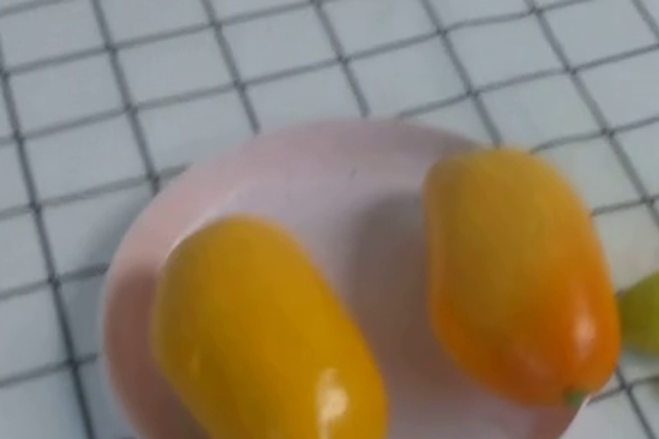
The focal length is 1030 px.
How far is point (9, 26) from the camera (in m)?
0.47
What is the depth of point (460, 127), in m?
0.45
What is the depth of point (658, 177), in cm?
43.6
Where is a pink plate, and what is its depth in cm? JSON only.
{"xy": [340, 182], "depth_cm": 42.8}
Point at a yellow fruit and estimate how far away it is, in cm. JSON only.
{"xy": [259, 348], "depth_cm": 32.9}
